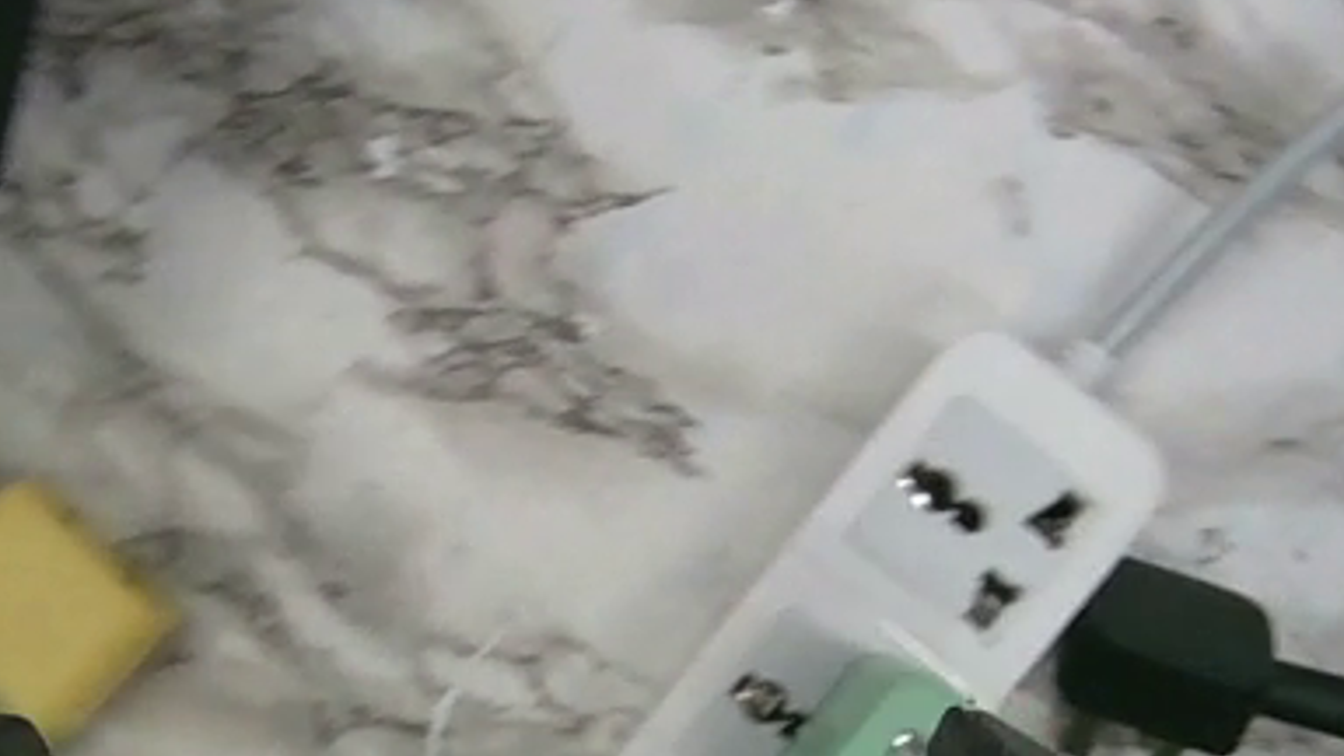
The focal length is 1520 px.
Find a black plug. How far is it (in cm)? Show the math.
Position in the image: (1170, 649)
Edges: (1083, 614), (1241, 741)
Span in the image = sqrt((1241 - 1083)^2 + (741 - 614)^2) = 203 px
Physical span: about 3.5 cm
Depth = focal length * physical span / span in the image = 1520 * 3.5 / 203 = 26.2 cm
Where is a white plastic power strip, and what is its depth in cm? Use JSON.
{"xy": [943, 565], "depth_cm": 27.5}
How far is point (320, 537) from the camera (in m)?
0.31
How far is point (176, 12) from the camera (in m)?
0.32
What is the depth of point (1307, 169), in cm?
30.0
